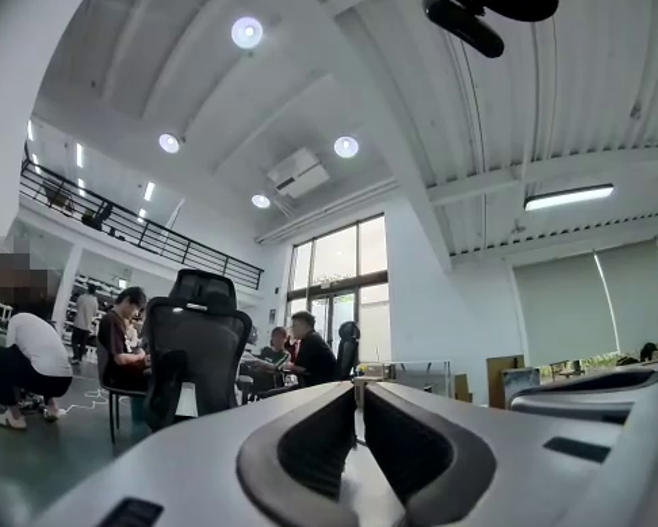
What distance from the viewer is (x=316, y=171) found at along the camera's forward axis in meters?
5.354

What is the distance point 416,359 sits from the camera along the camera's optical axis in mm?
3339

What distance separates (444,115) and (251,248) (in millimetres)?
7068

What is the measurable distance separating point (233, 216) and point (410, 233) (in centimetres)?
583.8

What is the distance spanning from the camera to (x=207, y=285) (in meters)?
0.942

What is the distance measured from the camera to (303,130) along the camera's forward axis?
491.3 centimetres

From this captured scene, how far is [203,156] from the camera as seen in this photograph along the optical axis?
18.835 ft

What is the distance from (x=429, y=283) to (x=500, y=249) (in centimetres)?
152.9

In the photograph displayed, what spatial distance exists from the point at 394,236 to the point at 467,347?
2942 millimetres

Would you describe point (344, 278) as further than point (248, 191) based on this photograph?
No

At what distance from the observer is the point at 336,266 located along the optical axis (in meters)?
5.918

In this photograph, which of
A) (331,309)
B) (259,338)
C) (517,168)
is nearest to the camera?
(517,168)

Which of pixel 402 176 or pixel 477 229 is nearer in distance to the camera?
pixel 402 176

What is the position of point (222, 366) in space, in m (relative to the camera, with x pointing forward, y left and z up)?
(0.840, 0.502, -0.459)

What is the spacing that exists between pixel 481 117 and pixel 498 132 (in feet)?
0.907

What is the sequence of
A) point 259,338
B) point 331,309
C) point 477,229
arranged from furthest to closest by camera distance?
point 259,338
point 331,309
point 477,229

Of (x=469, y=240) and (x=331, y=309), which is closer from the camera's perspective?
(x=469, y=240)

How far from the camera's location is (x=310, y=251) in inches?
269.33

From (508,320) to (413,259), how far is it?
2248 mm

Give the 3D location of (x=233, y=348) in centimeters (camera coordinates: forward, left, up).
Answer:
(88.4, 45.5, -38.7)

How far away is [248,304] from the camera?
22.314 feet

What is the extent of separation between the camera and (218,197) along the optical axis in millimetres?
6548

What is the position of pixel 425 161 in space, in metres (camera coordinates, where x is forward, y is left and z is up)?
(1.877, -0.965, 1.079)
